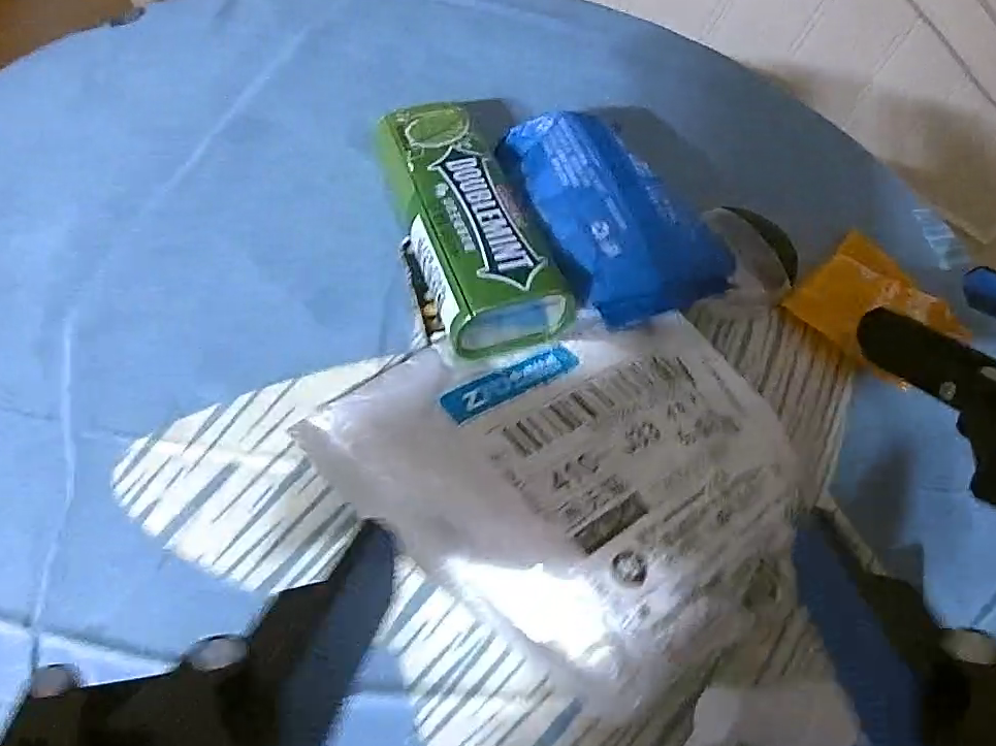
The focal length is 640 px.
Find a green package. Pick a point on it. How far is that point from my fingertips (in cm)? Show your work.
Where the fingertips would meet: at (591, 524), depth ≈ 13.1 cm
Green package: at (485, 261), depth ≈ 14.0 cm
Ahead = object depth − fingertip depth = 14.0 − 13.1 = 0.9 cm
Right of the fingertips ≈ -2.4 cm
Down from the fingertips ≈ -5.6 cm
Distance = √(ahead² + right² + down²) = √(0.9² + (-2.4)² + (-5.6)²) = 6.2 cm
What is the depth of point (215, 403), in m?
0.126
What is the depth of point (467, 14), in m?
0.224
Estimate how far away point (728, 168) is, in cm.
23.7
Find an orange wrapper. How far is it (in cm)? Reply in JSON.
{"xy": [858, 280], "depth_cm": 21.2}
